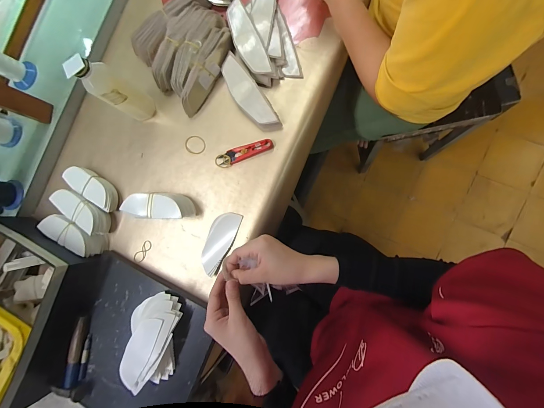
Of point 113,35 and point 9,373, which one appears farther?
point 113,35

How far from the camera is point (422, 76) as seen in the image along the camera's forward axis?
1.137 ft

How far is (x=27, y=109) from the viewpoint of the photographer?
0.536 metres

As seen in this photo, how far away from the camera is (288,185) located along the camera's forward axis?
0.546m

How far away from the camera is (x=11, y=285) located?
1.848 ft

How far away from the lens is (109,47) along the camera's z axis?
0.580 metres

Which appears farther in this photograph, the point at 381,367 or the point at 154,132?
the point at 154,132

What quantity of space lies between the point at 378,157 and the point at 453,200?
1.129ft

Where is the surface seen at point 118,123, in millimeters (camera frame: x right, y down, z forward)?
(-342, -180, 575)

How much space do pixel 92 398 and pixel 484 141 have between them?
1.457 metres

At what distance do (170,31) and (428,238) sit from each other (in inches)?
43.65

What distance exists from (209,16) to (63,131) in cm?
42.1

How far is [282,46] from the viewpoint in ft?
1.669

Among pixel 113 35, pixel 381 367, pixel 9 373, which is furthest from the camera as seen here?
pixel 113 35

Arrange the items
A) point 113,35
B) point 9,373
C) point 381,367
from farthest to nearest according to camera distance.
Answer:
1. point 113,35
2. point 9,373
3. point 381,367

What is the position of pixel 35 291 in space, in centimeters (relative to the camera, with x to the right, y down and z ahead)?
(-49.2, 18.2, 53.7)

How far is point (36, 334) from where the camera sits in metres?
0.476

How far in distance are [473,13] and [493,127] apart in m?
1.025

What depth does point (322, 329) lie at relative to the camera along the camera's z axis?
1.649 ft

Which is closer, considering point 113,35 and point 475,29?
point 475,29

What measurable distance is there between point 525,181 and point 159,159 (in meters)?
1.309

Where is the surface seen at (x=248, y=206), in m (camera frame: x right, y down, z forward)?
(-0.048, 0.006, 0.514)

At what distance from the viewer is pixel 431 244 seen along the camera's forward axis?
3.422 ft
